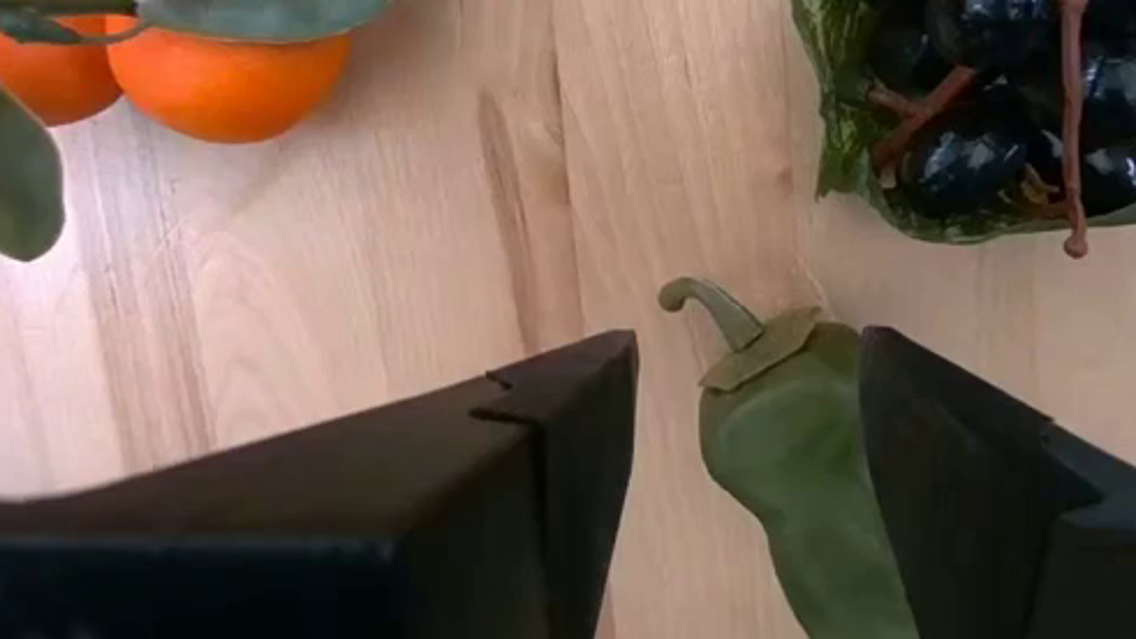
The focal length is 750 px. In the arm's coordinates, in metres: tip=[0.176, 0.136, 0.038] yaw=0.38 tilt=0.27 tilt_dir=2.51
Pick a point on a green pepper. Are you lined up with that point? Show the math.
Green pepper: pixel (810, 485)
Spot straight below the gripper: (754, 310)
Gap right in the picture ~ 0.011 m
Gap up in the picture ~ -0.027 m
Picture right, in the arm's axes = (cos(yaw), sin(yaw)) = (cos(0.38), sin(0.38)) = (0.929, 0.371)
Picture up, in the arm's axes = (-sin(yaw), cos(yaw)) = (-0.371, 0.929)
Move = gap right * picture right + gap up * picture up = 0.011 * (0.929, 0.371) + (-0.027) * (-0.371, 0.929) = (0.020, -0.021) m
Goal = tip + move = (0.176, 0.136) + (0.020, -0.021) = (0.196, 0.115) m
Length of the move = sqrt(0.020**2 + (-0.021)**2) = 0.029 m
Lined up (within 0.02 m)? 0.029 >= 0.02, so no
